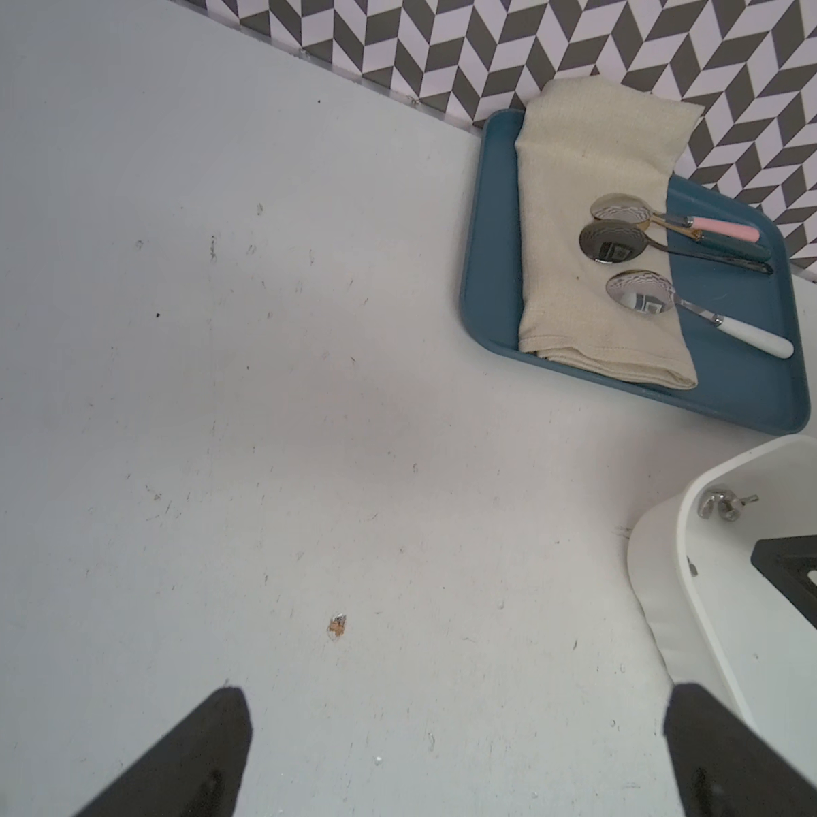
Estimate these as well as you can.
**Question:** Suppose a toy car drives from the blue tray seen at 753,389 straight to the photo's right side. Does it have to cross the middle of the photo?
**Answer:** no

**Question:** Placing a thin print of this photo face up on a lightbox and looking down, which side would the beige cloth seen at 603,137 appear on: left or right?
**Answer:** right

**Question:** Would lifting the beige cloth seen at 603,137 straight up in the picture leave it on the left side of the image?
**Answer:** no

**Question:** Splitting the photo down the middle, which half would be safe to throw away if the part of the blue tray seen at 753,389 is needed, right or left?
**Answer:** left

